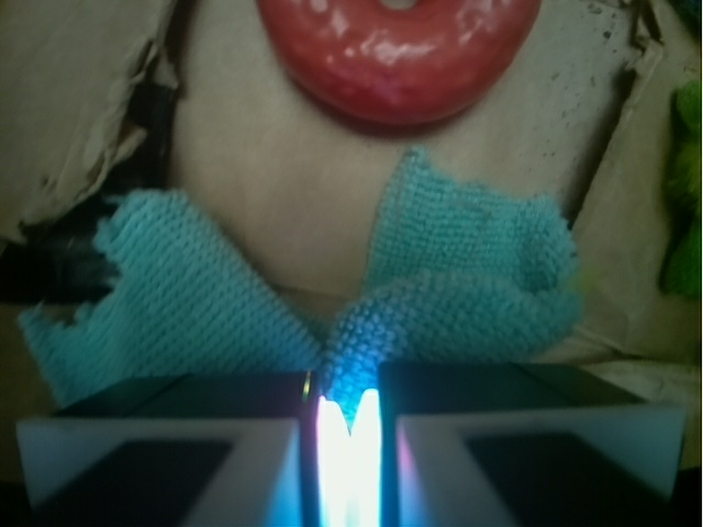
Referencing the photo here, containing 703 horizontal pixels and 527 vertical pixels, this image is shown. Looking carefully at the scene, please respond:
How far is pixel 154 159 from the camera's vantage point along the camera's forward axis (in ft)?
0.284

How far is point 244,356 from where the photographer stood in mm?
80

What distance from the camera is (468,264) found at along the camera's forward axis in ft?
0.271

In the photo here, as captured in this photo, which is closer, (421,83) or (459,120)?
(421,83)

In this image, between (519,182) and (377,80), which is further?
(519,182)

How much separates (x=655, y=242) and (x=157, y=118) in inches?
4.92

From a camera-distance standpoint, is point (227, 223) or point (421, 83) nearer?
point (421, 83)

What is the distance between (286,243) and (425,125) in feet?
0.150

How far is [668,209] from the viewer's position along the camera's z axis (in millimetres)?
81

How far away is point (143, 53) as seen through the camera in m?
0.072

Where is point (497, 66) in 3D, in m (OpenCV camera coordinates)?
(0.031, -0.039, 0.067)

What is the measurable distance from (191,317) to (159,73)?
0.182 ft

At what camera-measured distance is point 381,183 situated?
3.61 inches

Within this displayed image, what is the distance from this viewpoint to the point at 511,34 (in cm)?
6.4

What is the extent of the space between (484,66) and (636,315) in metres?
0.075

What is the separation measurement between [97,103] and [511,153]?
0.104m

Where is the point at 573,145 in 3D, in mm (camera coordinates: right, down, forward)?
(60, -31, 86)

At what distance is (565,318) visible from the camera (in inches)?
2.97

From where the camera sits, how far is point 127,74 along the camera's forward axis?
0.070 meters

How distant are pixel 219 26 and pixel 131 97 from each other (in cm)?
3.1

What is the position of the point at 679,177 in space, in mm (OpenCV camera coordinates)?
(80, -21, 75)
